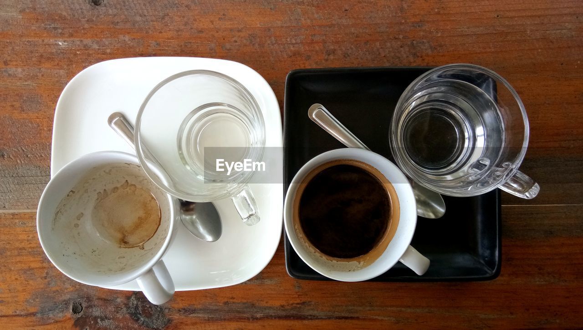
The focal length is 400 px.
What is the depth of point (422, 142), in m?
0.282
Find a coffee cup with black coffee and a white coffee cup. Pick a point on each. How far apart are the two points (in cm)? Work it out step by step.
Coffee cup with black coffee: at (353, 215), depth ≈ 28.1 cm
White coffee cup: at (96, 250), depth ≈ 28.0 cm
Offset in the image plane ≈ 18.3 cm
Depth offset = 28.1 − 28.0 = 0.1 cm
Straight-line distance = √(offset in the image plane² + depth offset²) = √(18.3² + 0.1²) = 18.3 cm
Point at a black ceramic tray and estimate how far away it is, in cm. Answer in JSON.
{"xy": [370, 125], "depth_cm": 28.0}
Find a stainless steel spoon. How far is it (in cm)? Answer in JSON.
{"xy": [351, 140], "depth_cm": 26.7}
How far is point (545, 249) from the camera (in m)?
0.302
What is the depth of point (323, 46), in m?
0.306
